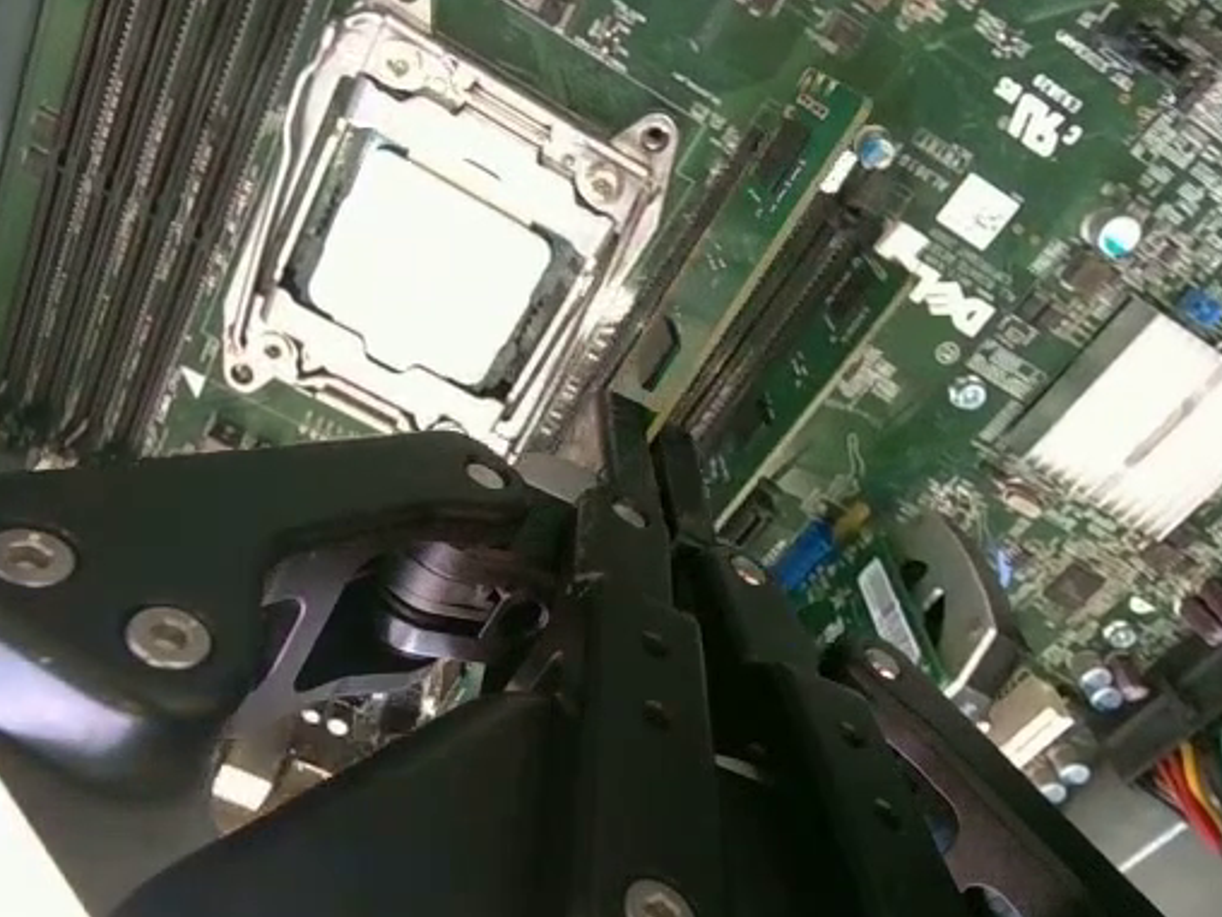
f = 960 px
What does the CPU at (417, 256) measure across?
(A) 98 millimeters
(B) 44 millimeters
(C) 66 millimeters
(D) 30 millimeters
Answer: (B) 44 millimeters
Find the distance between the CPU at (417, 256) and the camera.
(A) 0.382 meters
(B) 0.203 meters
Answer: (B) 0.203 meters
